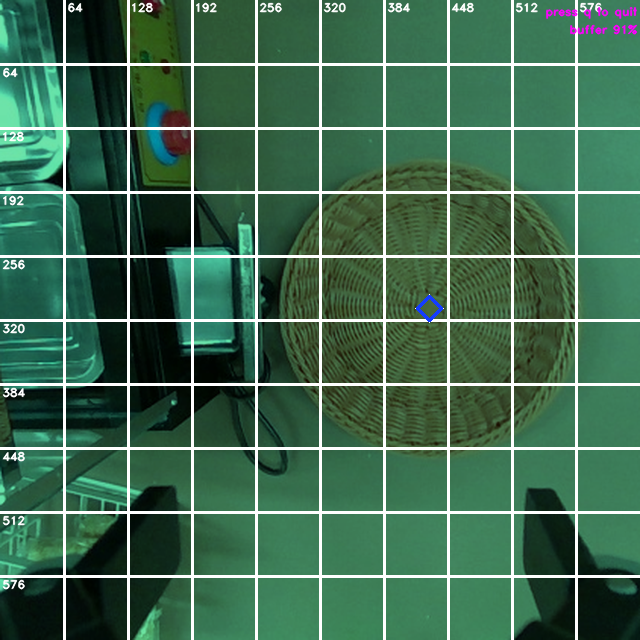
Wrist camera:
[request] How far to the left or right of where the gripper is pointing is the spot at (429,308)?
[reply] 0.045 m to the right.
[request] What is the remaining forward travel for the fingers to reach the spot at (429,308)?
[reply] 0.440 m.
